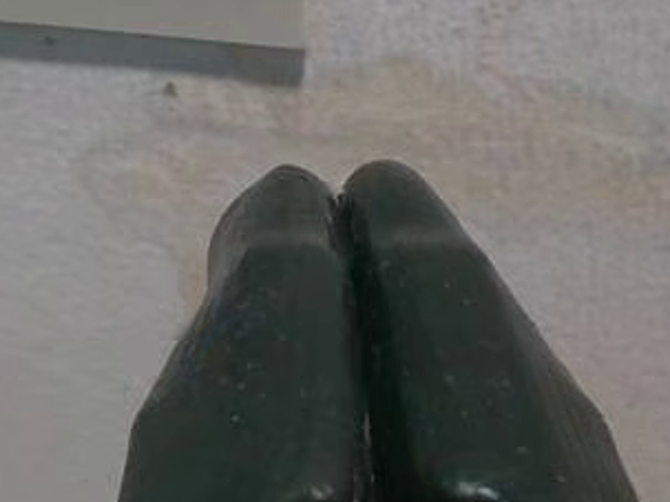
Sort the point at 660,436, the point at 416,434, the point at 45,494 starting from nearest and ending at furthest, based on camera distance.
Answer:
the point at 416,434 < the point at 660,436 < the point at 45,494

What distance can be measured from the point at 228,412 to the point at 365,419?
0.035 feet

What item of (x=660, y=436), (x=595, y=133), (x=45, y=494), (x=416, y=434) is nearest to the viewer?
(x=416, y=434)

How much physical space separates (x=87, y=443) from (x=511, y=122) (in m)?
0.167

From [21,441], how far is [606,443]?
0.829ft

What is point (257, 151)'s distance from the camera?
0.205 meters

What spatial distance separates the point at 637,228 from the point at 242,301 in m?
0.139

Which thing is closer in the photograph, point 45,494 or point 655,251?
point 655,251

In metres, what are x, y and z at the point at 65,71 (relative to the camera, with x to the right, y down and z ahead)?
(-0.066, -0.043, 0.210)

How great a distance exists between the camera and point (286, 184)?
3.63 inches

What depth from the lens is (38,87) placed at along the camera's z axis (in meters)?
0.215

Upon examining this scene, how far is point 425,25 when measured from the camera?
0.589ft

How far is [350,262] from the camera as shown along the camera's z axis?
0.081 meters

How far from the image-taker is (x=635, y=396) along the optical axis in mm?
211

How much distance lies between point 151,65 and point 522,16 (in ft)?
0.276

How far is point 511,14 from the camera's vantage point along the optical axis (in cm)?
17.4

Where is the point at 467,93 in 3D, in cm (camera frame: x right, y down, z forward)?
(2.7, -3.3, 18.5)

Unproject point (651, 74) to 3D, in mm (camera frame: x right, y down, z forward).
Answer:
(60, -34, 174)

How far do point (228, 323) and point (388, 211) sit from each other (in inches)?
0.91

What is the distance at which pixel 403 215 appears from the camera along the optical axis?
84 millimetres

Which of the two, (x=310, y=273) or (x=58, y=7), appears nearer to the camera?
(x=310, y=273)

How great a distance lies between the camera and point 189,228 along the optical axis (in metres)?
0.223

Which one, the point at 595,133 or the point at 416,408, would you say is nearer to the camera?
the point at 416,408
